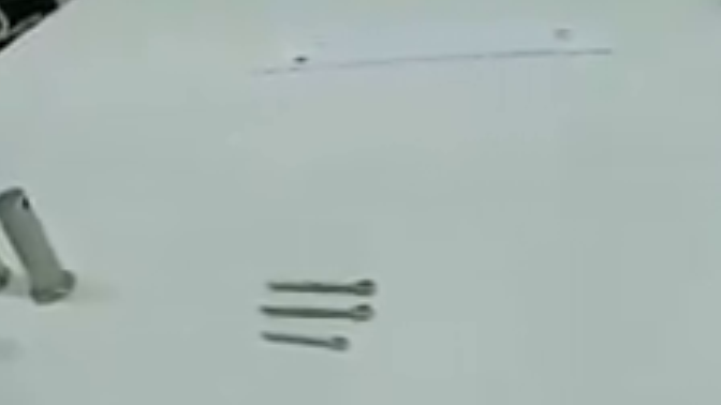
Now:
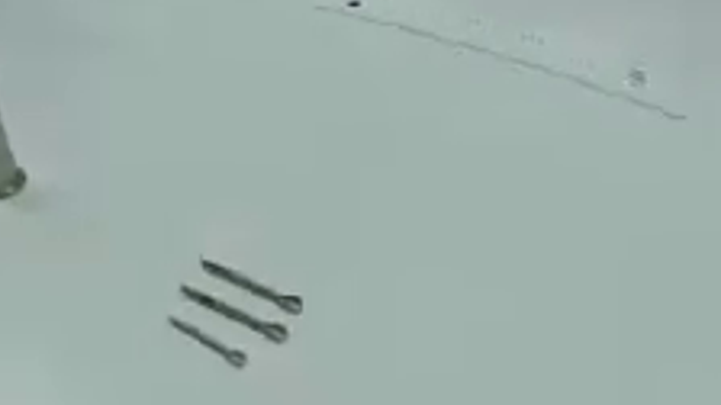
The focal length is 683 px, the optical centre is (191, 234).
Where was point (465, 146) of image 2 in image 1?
[447, 130]
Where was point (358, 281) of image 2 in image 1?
[411, 254]
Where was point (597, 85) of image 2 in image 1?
[532, 50]
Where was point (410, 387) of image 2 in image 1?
[494, 312]
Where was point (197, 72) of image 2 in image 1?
[189, 150]
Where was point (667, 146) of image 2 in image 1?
[611, 73]
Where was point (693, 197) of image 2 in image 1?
[649, 101]
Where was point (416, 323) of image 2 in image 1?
[474, 266]
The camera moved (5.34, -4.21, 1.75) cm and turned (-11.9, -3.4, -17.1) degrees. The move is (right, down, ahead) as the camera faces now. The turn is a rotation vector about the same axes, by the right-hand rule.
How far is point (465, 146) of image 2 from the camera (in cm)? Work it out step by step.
In image 1: (447, 130)
Lens distortion: too large to triangulate
Depth ≈ 35.6 cm
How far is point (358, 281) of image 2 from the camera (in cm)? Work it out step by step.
In image 1: (411, 254)
Lens distortion: too large to triangulate
Depth ≈ 29.3 cm
